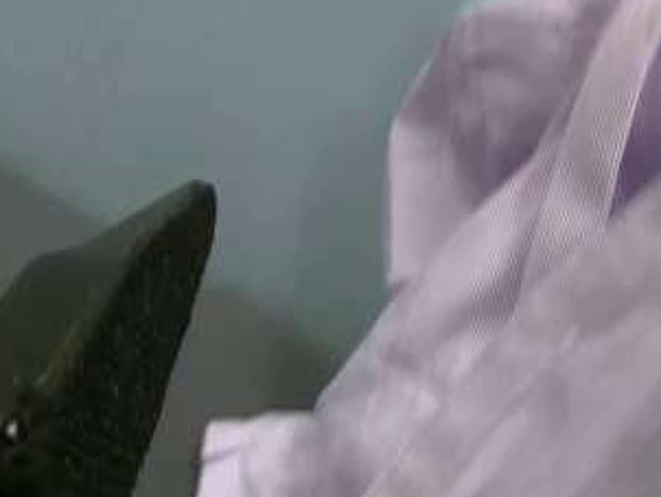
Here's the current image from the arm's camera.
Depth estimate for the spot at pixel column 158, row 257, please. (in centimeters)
11.0 centimeters.
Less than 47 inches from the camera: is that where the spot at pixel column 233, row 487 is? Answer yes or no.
Yes.
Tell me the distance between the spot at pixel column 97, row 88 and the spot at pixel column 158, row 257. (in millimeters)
616 millimeters.
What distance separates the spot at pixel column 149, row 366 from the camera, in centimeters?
10.9 centimeters.
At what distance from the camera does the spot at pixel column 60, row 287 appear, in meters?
0.099 meters.
